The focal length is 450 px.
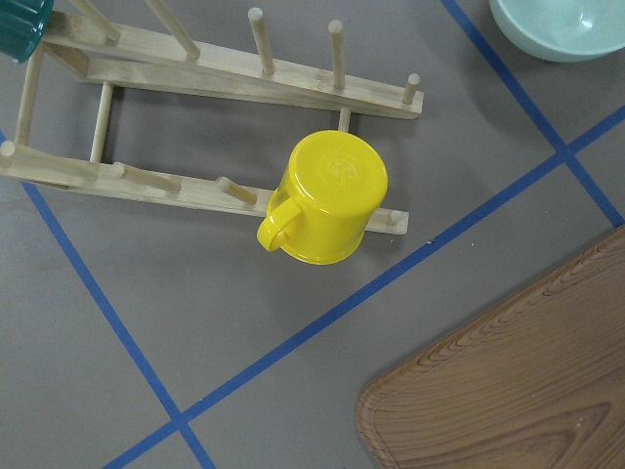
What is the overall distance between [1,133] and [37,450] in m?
0.290

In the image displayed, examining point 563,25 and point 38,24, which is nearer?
point 38,24

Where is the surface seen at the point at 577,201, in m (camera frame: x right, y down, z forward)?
(0.221, -0.029, 0.378)

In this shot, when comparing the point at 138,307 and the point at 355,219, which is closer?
the point at 355,219

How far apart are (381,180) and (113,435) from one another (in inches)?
12.62

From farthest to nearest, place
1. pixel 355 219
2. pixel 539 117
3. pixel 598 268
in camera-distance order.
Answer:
pixel 539 117 > pixel 598 268 > pixel 355 219

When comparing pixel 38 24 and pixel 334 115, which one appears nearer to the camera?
pixel 38 24

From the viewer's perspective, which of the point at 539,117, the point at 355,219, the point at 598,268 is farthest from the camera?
the point at 539,117

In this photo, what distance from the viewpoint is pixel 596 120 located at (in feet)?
1.247

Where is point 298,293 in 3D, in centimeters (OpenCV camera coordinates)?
(-1.2, 4.9, 39.1)

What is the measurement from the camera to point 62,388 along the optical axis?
0.402 metres

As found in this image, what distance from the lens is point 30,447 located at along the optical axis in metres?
0.401

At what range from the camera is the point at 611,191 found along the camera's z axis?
376mm

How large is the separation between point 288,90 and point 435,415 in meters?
0.286

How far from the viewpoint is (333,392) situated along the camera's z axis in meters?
0.384

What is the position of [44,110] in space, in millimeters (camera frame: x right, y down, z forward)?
(-245, -115, 413)

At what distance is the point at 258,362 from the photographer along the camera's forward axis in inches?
15.37

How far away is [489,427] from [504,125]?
9.78 inches

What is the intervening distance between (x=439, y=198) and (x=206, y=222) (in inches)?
8.00

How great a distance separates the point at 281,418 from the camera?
1.267ft

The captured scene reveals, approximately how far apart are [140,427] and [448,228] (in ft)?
1.043

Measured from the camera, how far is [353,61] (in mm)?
397

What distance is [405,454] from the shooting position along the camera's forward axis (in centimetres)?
36.4
